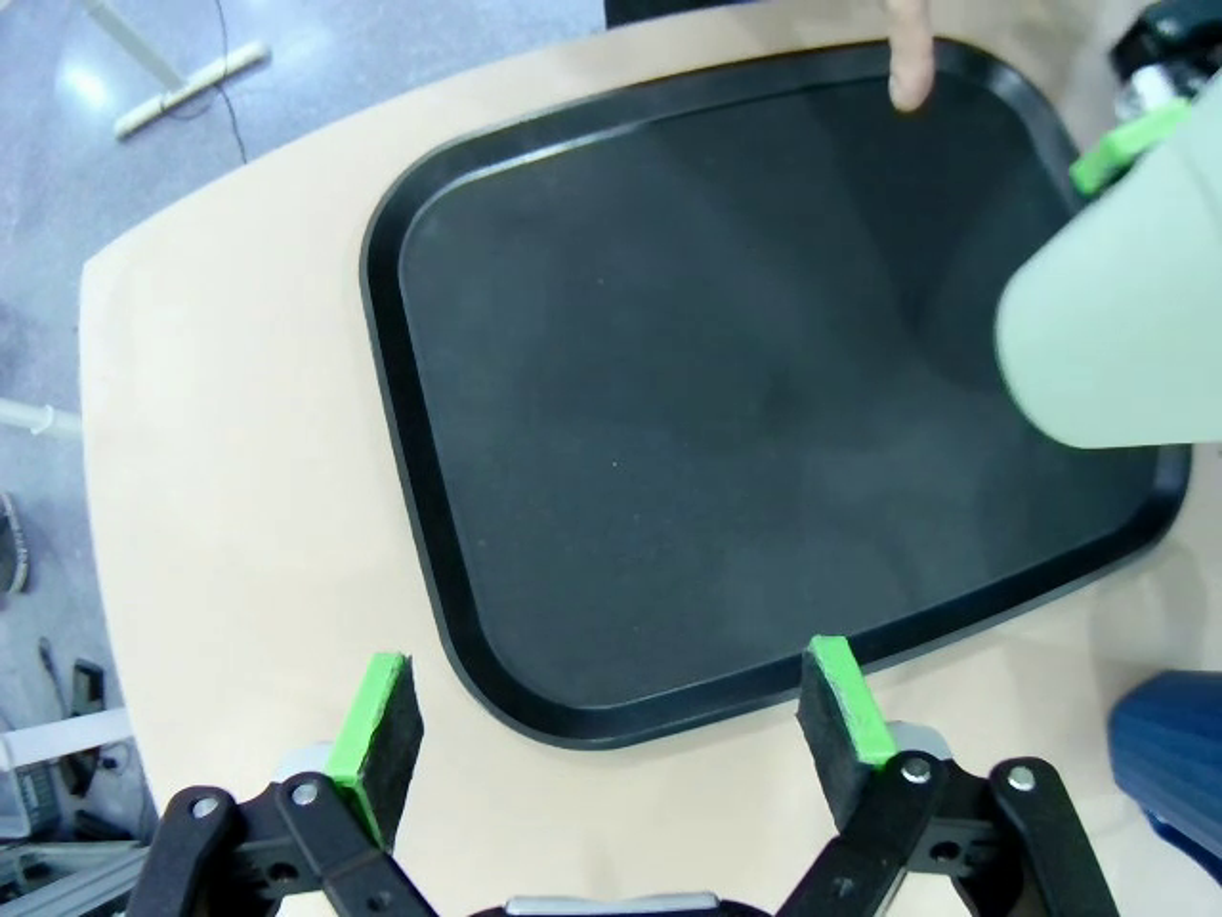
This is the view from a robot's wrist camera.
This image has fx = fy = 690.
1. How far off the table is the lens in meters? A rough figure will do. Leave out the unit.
0.27
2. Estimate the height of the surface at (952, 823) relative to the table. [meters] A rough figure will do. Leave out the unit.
0.18
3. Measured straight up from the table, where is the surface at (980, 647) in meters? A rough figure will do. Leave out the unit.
0.00
